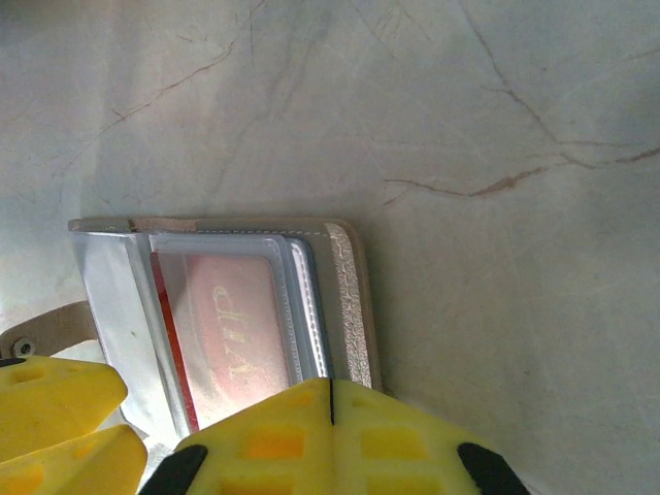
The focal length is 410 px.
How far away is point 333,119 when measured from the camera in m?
0.088

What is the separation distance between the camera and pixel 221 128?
0.362 ft

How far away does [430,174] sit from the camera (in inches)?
3.09

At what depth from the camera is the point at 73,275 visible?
0.682 feet

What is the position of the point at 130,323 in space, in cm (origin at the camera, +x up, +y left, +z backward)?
(-2.9, 7.7, -15.9)

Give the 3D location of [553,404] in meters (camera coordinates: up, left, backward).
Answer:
(-0.030, -0.043, -0.076)

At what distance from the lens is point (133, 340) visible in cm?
16.1

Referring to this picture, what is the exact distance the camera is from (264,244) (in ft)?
0.323

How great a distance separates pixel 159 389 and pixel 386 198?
0.126m

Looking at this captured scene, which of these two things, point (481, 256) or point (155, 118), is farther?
point (155, 118)

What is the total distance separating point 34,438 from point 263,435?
11.3 centimetres

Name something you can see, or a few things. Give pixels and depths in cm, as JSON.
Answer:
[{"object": "red card", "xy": [231, 330], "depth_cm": 11.5}]

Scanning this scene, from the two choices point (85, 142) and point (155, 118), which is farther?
point (85, 142)

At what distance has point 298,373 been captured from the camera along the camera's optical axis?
0.104 m

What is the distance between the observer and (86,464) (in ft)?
0.339

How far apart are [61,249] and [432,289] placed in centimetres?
20.1

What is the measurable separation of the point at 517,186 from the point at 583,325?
0.087 feet

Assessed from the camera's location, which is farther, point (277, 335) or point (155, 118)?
point (155, 118)
